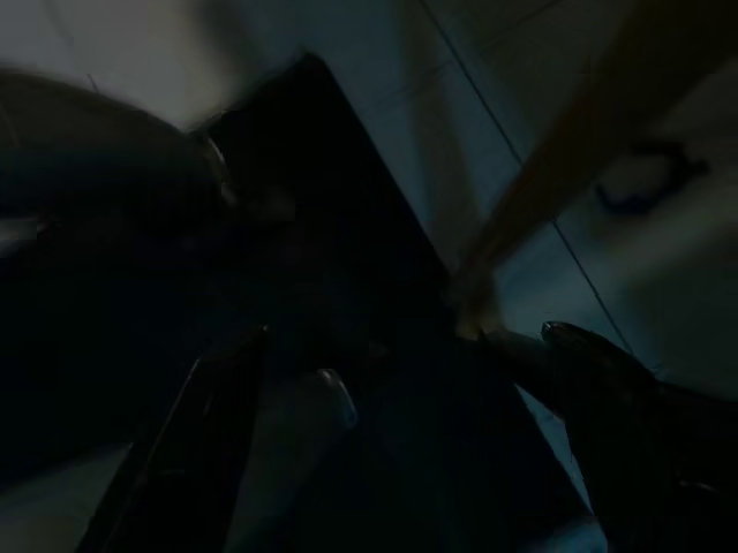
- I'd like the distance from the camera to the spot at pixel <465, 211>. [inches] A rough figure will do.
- The spot at pixel <465, 211> sits about 30in away.
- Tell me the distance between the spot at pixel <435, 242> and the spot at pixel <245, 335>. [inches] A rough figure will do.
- 26in
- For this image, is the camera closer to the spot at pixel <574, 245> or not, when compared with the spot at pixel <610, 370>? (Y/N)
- N
